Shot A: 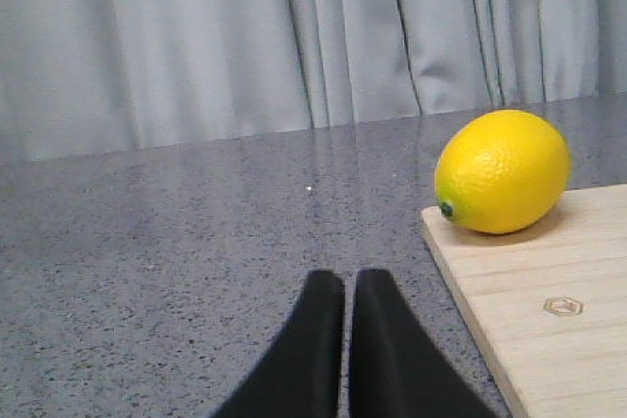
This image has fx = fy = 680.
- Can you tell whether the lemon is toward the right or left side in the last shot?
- right
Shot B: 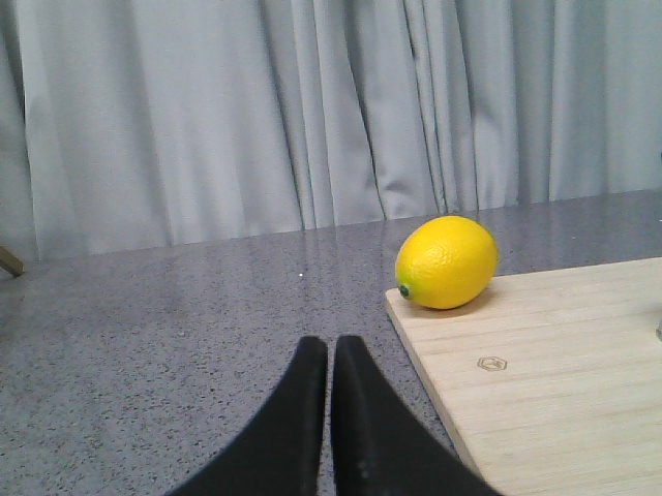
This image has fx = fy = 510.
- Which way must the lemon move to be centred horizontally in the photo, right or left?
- left
